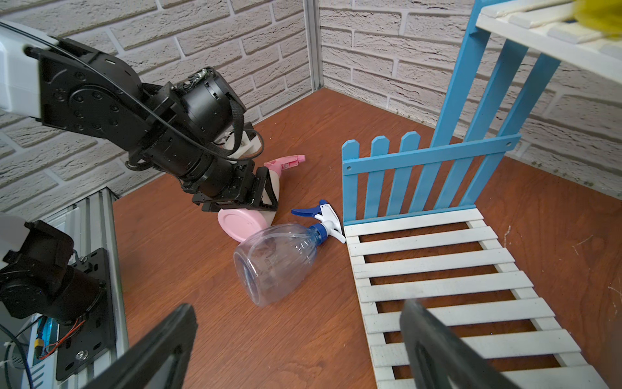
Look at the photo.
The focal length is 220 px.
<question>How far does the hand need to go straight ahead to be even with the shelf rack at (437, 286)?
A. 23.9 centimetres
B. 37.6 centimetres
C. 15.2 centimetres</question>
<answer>C. 15.2 centimetres</answer>
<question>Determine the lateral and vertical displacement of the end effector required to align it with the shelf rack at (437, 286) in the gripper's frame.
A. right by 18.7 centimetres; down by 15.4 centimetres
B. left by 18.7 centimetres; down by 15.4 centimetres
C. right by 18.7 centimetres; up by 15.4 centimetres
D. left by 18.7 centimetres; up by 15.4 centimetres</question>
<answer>A. right by 18.7 centimetres; down by 15.4 centimetres</answer>
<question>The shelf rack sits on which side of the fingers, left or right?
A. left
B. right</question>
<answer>B. right</answer>
